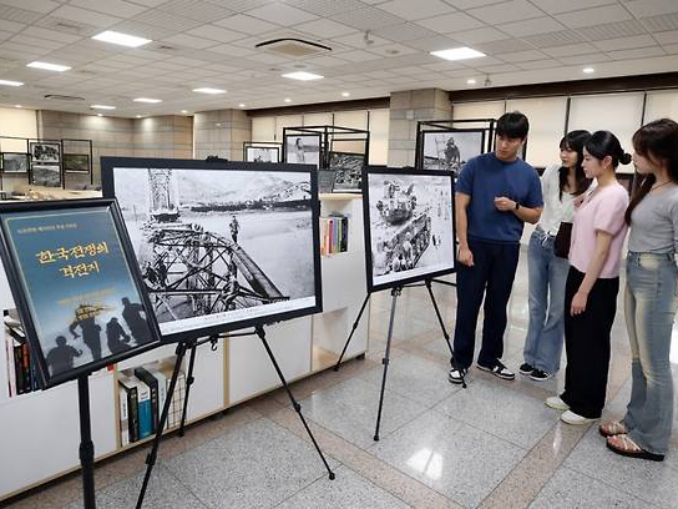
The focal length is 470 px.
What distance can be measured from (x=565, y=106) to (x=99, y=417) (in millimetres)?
8364

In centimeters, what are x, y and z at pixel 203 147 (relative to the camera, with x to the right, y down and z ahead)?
(-413, -327, 1467)

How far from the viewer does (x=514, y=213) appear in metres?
2.81

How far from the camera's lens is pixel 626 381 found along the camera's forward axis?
310 centimetres

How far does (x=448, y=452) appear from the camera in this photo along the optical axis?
2.25 m

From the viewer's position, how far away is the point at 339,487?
78.1 inches

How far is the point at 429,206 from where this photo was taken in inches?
105

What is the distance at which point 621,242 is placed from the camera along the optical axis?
2329 millimetres

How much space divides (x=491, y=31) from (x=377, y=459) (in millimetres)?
5010

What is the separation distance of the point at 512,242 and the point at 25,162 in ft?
49.4

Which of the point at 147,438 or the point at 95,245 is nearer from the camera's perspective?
the point at 95,245

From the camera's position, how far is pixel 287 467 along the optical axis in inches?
83.4

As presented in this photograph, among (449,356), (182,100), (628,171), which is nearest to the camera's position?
(449,356)

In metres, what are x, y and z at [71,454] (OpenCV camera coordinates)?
(-1.09, 0.82, 1.97)

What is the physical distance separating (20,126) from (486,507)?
18.1m

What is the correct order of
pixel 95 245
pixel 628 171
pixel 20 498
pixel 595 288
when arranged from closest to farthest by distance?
pixel 95 245 < pixel 20 498 < pixel 595 288 < pixel 628 171

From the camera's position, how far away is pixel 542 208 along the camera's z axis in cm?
293

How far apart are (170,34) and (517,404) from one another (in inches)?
233

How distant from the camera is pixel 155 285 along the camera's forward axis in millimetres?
1593

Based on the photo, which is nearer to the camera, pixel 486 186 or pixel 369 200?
pixel 369 200

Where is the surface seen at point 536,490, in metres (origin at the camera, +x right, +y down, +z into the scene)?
(0.84, 1.00, 1.98)

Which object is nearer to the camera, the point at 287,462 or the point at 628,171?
the point at 287,462

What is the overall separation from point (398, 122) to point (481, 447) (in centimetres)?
818
